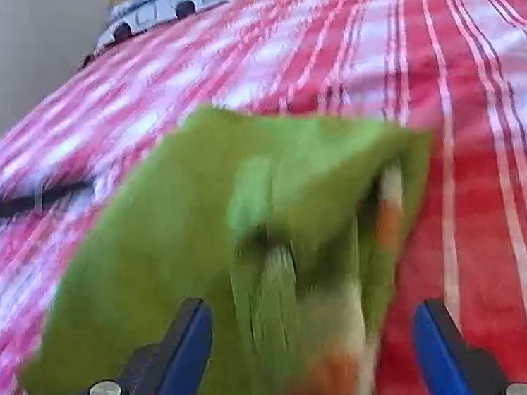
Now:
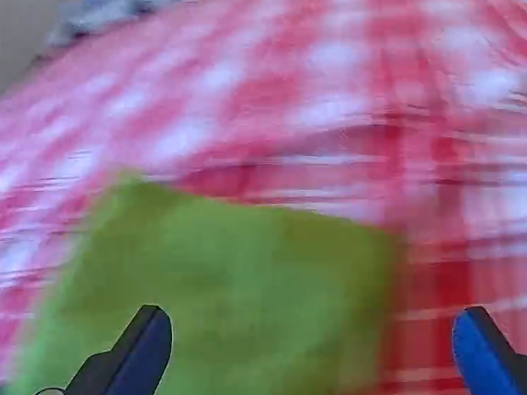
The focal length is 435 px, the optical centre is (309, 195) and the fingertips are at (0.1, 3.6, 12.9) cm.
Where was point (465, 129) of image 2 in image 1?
[487, 70]
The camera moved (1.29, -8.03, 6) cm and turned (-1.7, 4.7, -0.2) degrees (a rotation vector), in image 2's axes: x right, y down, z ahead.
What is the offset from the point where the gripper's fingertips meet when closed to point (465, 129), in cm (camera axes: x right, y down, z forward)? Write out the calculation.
Same point in image 1: (487, 70)
Lens distortion: too large to triangulate
Depth by eye ≈ 33.5 cm
Right of the camera ≈ 12.8 cm
Down from the camera ≈ -5.4 cm
From the fingertips = (right, down, depth) - fingertips = (12.8, -5.4, 33.5) - (0.1, 3.6, 12.9) = (12.7, -9.0, 20.6) cm
Between the fingers? no
